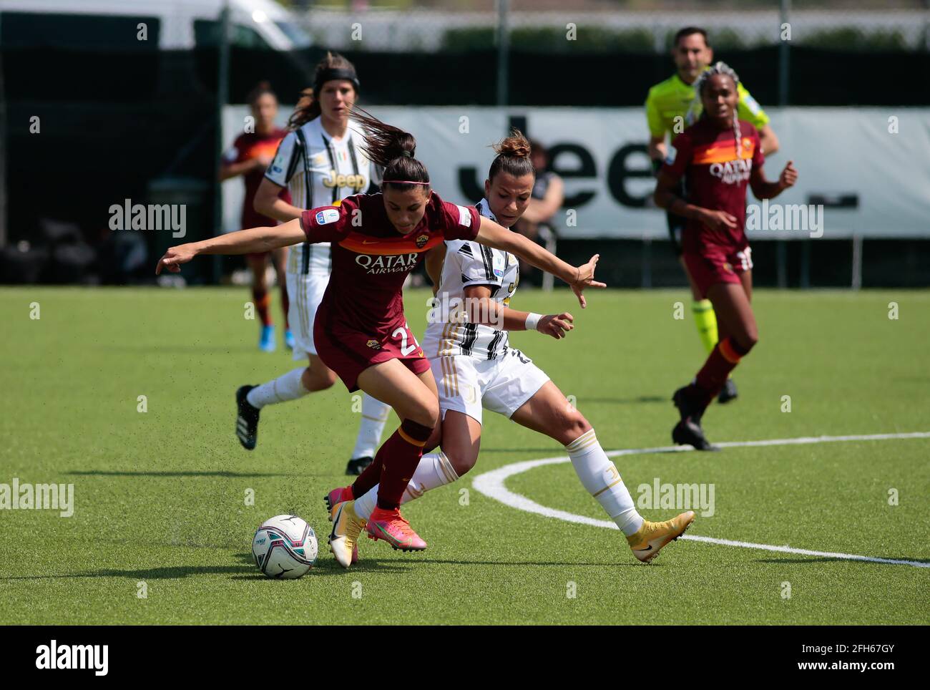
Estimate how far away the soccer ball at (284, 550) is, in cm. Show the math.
Opposite edges: (251, 546), (318, 546)
True span ~ 26.2 cm
Span in the image = 318 - 251 = 67 px
Focal length ~ 1420 px
Distance = focal length * true span / span in the image = 1420 * 26.2 / 67 = 555.3 cm
